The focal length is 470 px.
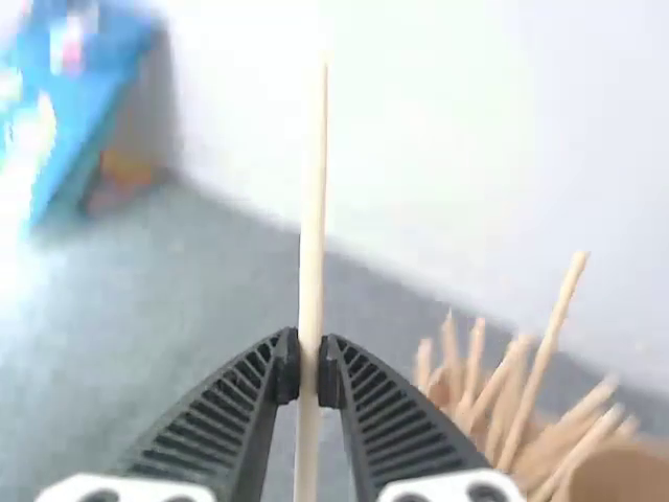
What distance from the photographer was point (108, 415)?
14.25 inches

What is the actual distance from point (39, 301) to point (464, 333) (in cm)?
40.0

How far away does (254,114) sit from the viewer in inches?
21.32

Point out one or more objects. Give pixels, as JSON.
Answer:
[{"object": "single chopstick", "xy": [313, 188]}]

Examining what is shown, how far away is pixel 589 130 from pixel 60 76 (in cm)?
52.8

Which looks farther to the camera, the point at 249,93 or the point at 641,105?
the point at 249,93

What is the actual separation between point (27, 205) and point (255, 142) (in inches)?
10.04

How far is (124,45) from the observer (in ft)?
1.673

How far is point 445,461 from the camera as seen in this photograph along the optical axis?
0.267 ft

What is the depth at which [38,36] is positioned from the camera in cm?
50.3

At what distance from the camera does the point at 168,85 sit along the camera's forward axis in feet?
1.904

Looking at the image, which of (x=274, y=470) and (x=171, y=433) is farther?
(x=274, y=470)

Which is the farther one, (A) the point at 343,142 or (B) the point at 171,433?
(A) the point at 343,142

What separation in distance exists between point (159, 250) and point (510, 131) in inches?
14.42

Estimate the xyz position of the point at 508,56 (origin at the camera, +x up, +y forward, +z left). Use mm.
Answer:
(157, 382, -132)

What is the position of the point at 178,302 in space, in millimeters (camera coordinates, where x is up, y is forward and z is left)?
(-49, 451, 159)

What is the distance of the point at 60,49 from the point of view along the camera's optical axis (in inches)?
19.94

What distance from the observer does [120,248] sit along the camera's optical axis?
0.496m
